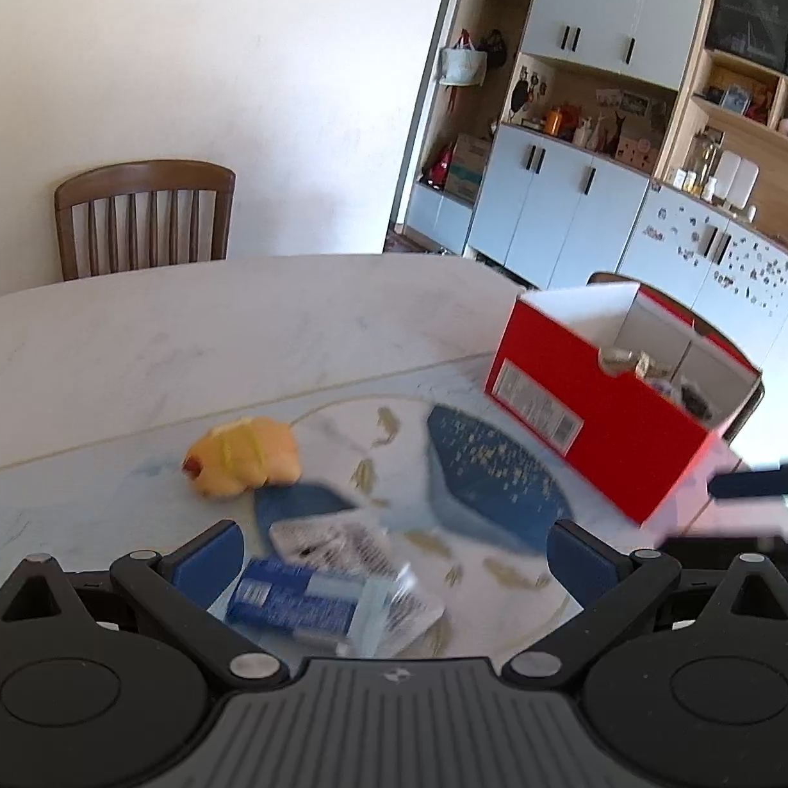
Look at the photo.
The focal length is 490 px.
The true width of the yellow plush toy at pixel 245,457 is 4.6cm.
The red shoebox at pixel 593,419 and the silver wrapper at pixel 331,537 sit about 23.7cm from each other.
Between the blue-and-white packet at pixel 291,601 and the silver wrapper at pixel 331,537, the greater distance from the camera belongs to the silver wrapper.
